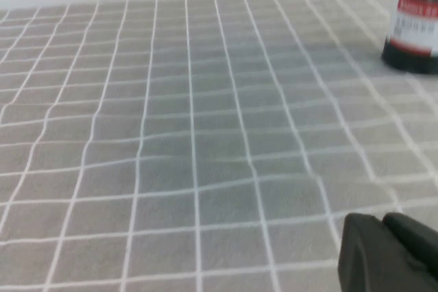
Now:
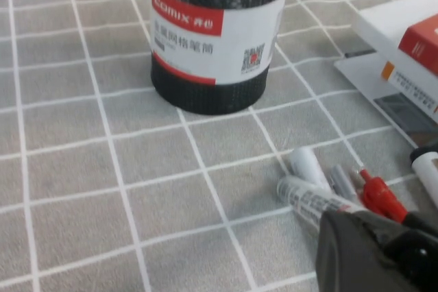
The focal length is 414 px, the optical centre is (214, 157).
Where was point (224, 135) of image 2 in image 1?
[435, 83]
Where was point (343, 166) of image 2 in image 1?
out of view
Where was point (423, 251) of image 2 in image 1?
on the gripper
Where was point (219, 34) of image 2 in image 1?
out of view
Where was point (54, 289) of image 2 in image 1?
[355, 128]
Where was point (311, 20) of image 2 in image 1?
out of view
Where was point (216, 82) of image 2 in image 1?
[433, 51]
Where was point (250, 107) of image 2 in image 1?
out of view
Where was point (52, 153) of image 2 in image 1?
[336, 85]
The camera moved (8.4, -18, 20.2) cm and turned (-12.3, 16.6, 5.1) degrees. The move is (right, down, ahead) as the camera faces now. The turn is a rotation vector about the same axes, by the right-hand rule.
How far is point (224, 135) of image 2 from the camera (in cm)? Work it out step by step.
In image 1: (435, 83)
Lens distortion: small
Corrected for the turn = (435, 83) rotated by (12.3, -16.6, -5.1) degrees = (296, -15)
Parallax in y = -15 − 135 = -150 px
Pixels from centre = -15 − 157 = -172 px
Depth = (focal length × move down − pixels from centre × move ahead) ÷ parallax = (414 × (-18) − (-172) × 20.2) ÷ (-150) = (-7452 − (-3474.4)) ÷ (-150) = -3977.6 ÷ (-150) = 26.5 cm
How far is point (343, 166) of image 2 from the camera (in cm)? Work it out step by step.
In image 1: out of view, so can't triangulate
Estimated depth ≈ 25.8 cm
